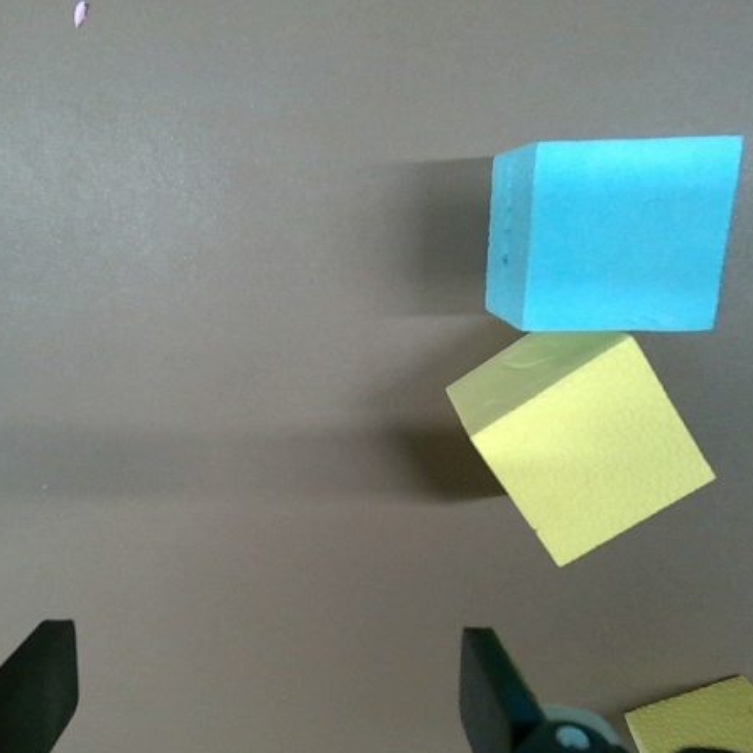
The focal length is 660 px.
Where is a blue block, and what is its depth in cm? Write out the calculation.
Position in the image: (606, 228)
Edges: (490, 232), (726, 232)
Apparent span = 726 - 490 = 236 px
Actual span: about 7.6 cm
Depth = focal length * actual span / apparent span = 660 * 7.6 / 236 = 21.3 cm
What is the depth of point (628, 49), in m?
0.242
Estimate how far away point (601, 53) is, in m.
0.242
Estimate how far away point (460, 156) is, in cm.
25.4
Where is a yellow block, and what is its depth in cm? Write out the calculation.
Position in the image: (569, 417)
Edges: (498, 479), (658, 384)
Apparent span = sqrt((658 - 498)^2 + (479 - 384)^2) = 186 px
Actual span: about 5.9 cm
Depth = focal length * actual span / apparent span = 660 * 5.9 / 186 = 20.9 cm
